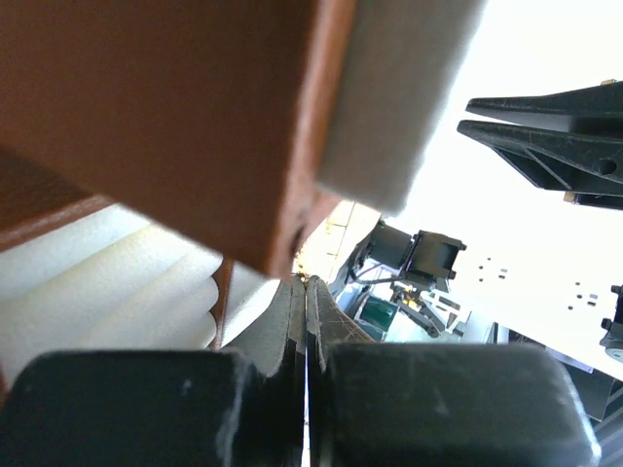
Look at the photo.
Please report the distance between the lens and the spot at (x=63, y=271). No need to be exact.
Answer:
6 centimeters
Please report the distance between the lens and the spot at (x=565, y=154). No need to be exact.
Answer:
21 centimeters
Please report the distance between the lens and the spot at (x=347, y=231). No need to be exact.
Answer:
26 centimeters
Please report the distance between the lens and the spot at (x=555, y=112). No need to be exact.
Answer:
21 centimeters
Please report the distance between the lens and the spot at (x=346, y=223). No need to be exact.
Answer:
25 centimeters
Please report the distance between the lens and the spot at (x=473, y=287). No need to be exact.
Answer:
54 centimeters
